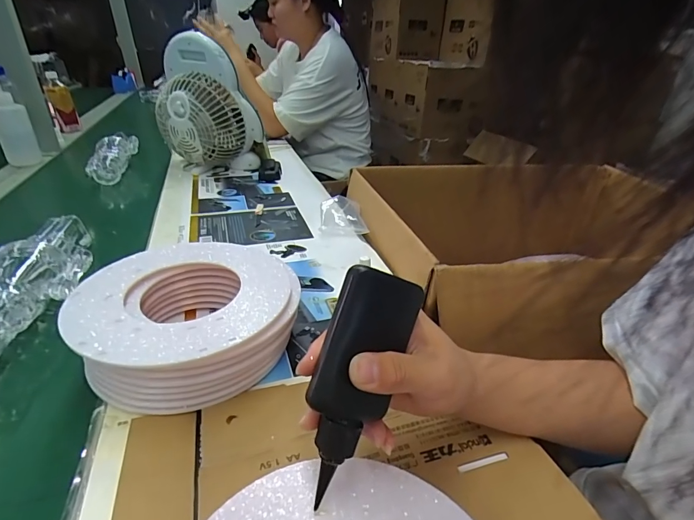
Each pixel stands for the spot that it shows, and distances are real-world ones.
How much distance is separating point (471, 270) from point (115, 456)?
385mm

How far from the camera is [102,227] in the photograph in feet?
2.968

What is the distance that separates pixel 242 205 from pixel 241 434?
52.5 centimetres

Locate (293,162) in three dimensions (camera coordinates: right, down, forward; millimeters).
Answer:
(-146, -266, 1050)

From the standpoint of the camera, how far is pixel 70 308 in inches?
13.05

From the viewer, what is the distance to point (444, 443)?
0.313 metres

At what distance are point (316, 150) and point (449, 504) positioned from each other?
1.264 meters

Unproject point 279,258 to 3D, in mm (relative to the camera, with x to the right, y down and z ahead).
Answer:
(-101, -3, 583)

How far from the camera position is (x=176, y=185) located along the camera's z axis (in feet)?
2.783

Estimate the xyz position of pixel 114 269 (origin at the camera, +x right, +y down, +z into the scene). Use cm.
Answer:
(-23.4, 0.9, 38.8)

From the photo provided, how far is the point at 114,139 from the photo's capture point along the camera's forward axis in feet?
3.058

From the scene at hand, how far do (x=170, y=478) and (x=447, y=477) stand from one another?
0.208 metres

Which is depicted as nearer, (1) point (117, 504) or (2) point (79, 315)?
(1) point (117, 504)

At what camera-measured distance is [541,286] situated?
47.3 cm

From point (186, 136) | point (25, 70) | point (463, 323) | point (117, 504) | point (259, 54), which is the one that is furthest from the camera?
point (259, 54)

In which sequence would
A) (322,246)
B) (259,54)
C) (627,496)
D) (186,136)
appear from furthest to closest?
1. (259,54)
2. (186,136)
3. (322,246)
4. (627,496)

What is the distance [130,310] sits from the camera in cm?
33.8

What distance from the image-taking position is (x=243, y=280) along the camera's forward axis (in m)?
0.381

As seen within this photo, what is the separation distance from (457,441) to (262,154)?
2.800 ft

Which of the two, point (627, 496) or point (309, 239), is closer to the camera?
point (627, 496)

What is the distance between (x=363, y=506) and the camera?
0.240 m

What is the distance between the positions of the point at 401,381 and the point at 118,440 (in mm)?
235

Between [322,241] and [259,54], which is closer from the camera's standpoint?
[322,241]
